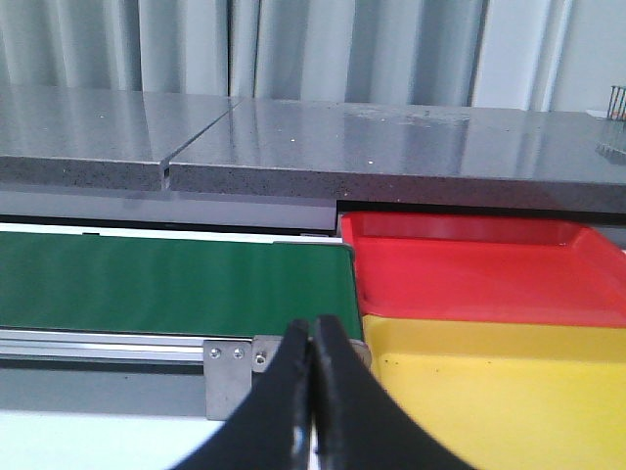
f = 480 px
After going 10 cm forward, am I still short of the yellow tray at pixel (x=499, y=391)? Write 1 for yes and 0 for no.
1
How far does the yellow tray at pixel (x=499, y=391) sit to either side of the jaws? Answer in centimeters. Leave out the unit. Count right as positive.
14.5
